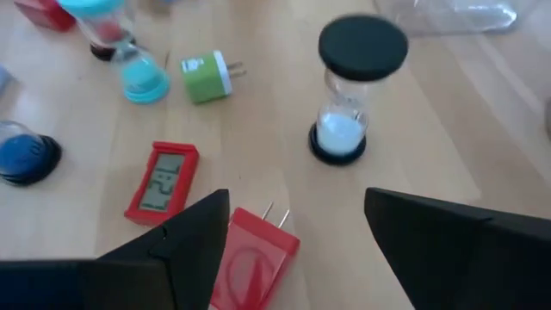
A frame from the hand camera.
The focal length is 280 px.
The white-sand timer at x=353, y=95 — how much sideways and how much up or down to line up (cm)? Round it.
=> 4 centimeters right, then 3 centimeters up
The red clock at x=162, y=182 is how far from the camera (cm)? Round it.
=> 21 centimeters
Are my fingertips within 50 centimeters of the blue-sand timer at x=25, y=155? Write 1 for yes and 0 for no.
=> 1
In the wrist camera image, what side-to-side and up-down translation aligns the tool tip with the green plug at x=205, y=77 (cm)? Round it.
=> 7 centimeters left, then 3 centimeters up
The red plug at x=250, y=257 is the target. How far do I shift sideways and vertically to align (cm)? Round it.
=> 2 centimeters left, then 6 centimeters down
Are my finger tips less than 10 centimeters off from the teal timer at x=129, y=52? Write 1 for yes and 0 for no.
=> 0
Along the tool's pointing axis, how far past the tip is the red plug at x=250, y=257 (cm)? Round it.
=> 4 centimeters
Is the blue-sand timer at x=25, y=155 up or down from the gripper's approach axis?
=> down
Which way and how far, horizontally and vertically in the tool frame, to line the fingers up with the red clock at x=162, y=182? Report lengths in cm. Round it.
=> 9 centimeters left, then 4 centimeters down
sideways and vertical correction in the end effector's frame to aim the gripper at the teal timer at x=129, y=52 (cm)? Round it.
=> 14 centimeters left, then 5 centimeters up
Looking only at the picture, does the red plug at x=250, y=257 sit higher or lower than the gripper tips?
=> lower
